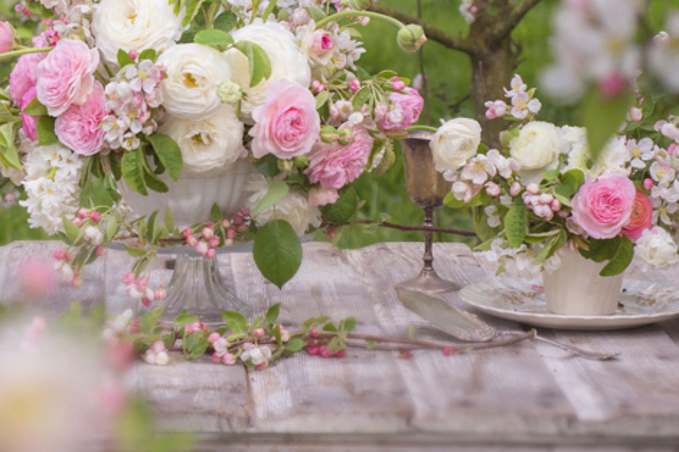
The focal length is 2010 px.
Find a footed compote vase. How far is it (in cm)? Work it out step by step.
Position in the image: (185, 259)
Opposite edges: (198, 173), (199, 317)
Span in the image = √((199 − 198)² + (317 − 173)²) = 144 px
Actual span ≈ 12.9 cm
Distance from the camera = focal length × actual span / span in the image = 2010 × 12.9 / 144 = 180.1 cm
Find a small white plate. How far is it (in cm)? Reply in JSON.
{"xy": [538, 313], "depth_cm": 177.1}
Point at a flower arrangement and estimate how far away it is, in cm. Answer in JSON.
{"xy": [192, 84], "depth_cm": 170.7}
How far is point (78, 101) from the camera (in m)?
1.722
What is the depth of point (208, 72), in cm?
170.8
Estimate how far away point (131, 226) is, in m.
1.779
